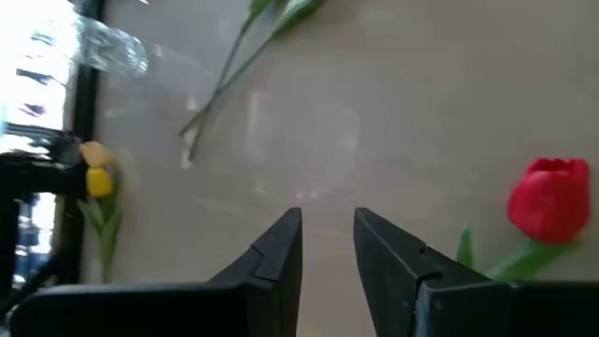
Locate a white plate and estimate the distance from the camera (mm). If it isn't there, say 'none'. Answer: none
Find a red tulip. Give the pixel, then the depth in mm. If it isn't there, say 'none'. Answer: 550,201, 162 mm
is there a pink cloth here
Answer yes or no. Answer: no
